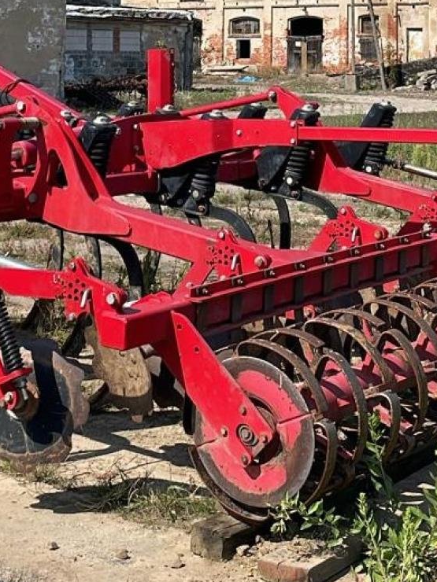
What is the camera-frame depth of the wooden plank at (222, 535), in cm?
425.4
